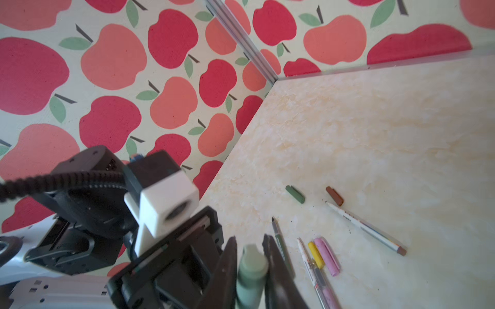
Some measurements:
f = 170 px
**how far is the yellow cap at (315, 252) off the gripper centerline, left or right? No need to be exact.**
12 cm right.

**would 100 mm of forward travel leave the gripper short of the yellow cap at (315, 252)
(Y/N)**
Y.

